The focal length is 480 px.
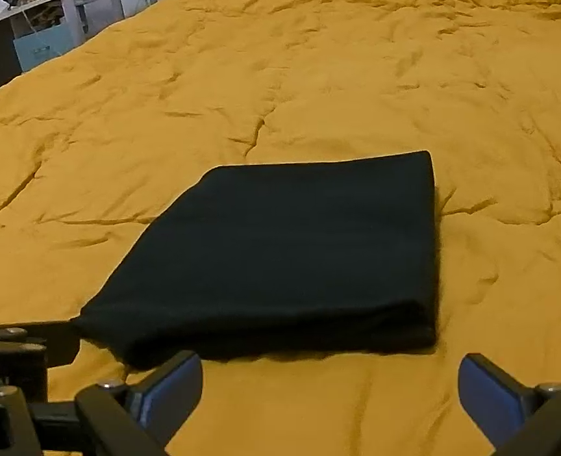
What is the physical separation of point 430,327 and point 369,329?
1.45 inches

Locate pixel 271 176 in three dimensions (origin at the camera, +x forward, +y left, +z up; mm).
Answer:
(454, 9, 48)

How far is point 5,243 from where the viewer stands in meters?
0.491

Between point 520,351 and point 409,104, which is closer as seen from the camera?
point 520,351

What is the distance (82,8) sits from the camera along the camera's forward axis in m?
1.906

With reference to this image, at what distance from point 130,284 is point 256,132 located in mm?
325

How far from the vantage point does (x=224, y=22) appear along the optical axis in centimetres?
124.7

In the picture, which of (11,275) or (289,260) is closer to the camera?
(289,260)

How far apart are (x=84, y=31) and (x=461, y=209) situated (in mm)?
2032

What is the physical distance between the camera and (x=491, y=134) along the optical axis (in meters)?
0.504

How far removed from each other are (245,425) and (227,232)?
0.174m

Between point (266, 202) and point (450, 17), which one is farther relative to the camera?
point (450, 17)

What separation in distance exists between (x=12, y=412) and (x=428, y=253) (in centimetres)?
28.8

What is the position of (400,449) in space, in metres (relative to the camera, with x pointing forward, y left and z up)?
(0.220, -0.058, -0.111)

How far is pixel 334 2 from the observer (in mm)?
1279

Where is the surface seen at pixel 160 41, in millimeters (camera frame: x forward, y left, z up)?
(1162, 317, 477)

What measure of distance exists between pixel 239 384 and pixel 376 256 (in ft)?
0.413

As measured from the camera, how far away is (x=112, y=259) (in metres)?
0.427

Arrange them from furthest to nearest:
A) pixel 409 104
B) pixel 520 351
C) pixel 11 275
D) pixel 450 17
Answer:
pixel 450 17
pixel 409 104
pixel 11 275
pixel 520 351

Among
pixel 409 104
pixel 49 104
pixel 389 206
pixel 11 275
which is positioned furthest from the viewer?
pixel 49 104

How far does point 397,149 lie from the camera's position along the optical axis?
0.505 m

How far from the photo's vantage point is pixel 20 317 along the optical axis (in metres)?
0.357

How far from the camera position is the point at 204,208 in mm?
429
